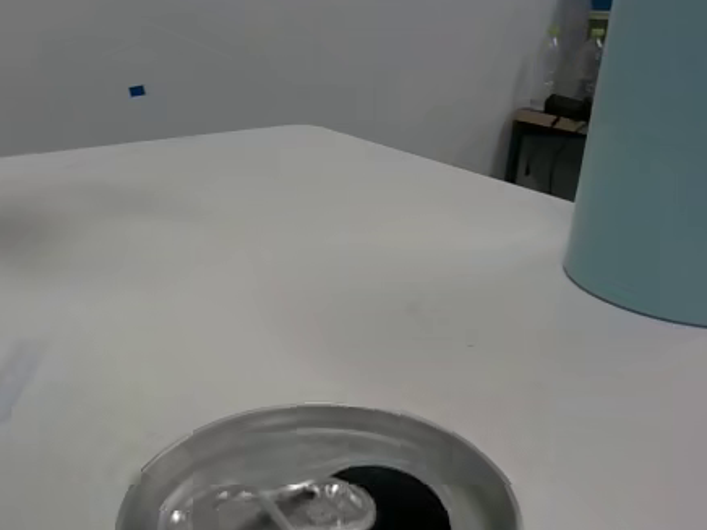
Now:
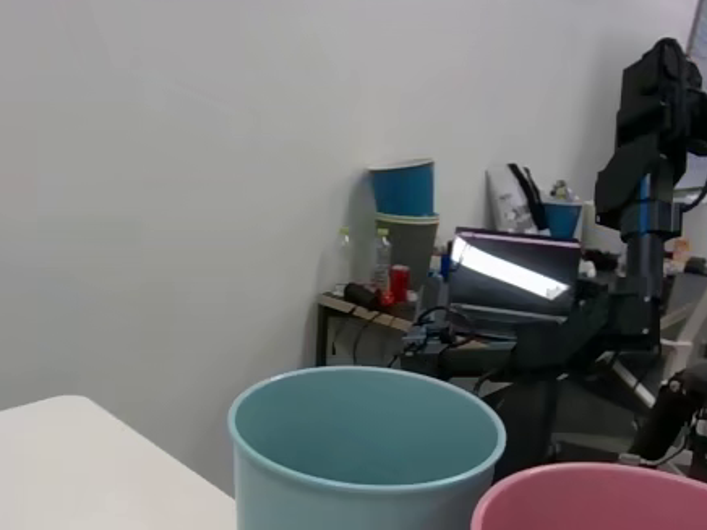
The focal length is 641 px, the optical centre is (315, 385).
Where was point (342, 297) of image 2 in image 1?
[543, 110]
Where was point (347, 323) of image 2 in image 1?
[546, 141]
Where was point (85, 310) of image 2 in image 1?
[285, 97]
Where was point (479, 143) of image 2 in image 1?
out of view
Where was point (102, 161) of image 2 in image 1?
out of view
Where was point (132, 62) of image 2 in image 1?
out of view
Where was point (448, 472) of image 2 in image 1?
out of view
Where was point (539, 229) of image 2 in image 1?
out of view
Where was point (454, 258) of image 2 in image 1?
hidden
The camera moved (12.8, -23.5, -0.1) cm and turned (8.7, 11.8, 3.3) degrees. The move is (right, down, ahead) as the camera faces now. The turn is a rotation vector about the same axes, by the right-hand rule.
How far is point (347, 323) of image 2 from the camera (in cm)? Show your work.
Match in image 1: (546, 141)
Lens distortion: small
With the camera's turn undone = (546, 141) rotated by (-8.7, -11.8, -3.3) degrees = (388, 248)
Shift in y = 248 − 323 = -75 px
Pixels from centre = 248 − 385 = -137 px
Depth = (focal length × move down − pixels from centre × move ahead) / shift = (641 × (-23.5) − (-137) × (-0.1)) / (-75) = (-15063.5 − 13.7) / (-75) = -15077.2 / (-75) = 201.0 cm
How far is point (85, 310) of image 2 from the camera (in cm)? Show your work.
Match in image 1: (285, 97)
Lens distortion: small
With the camera's turn undone = (285, 97) rotated by (-8.7, -11.8, -3.3) degrees = (141, 206)
Shift in y = 206 − 310 = -104 px
Pixels from centre = 206 − 385 = -179 px
Depth = (focal length × move down − pixels from centre × move ahead) / shift = (641 × (-23.5) − (-179) × (-0.1)) / (-104) = (-15063.5 − 17.9) / (-104) = -15081.4 / (-104) = 145.0 cm
